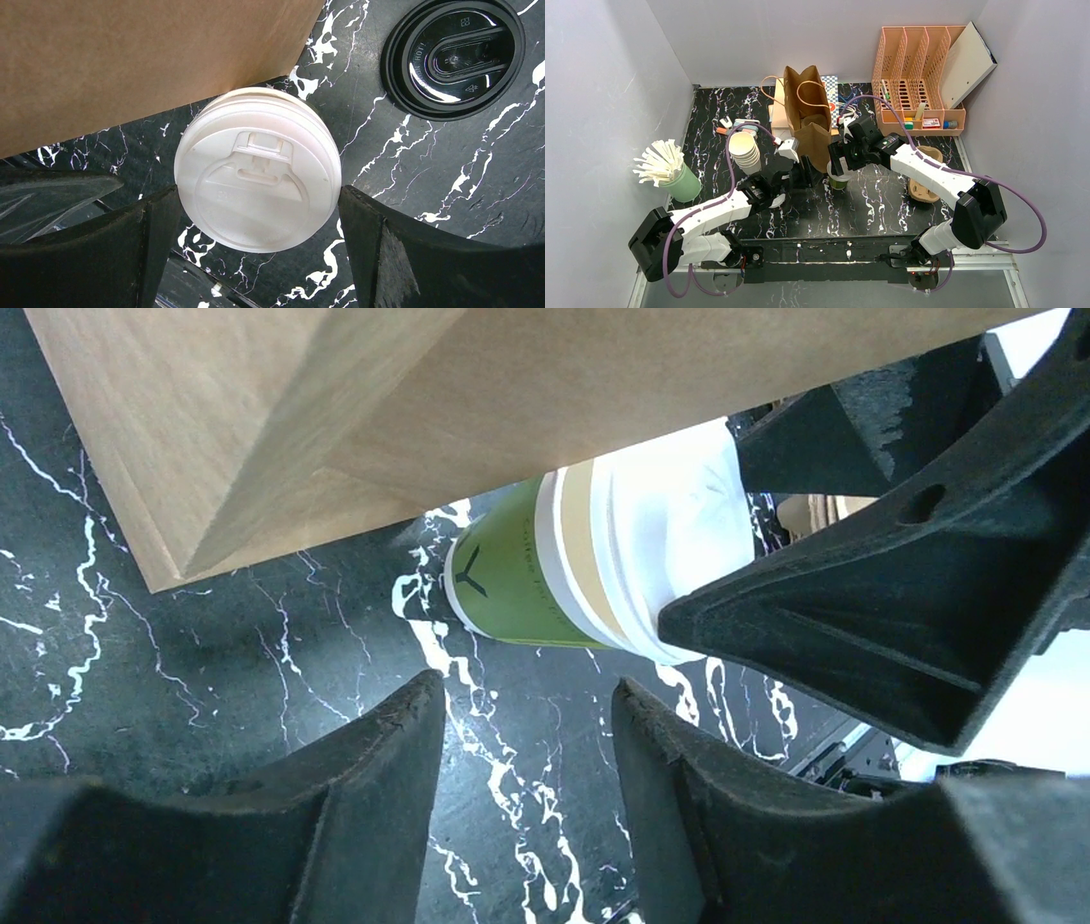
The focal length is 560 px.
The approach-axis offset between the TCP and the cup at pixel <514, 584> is 6.5 centimeters.
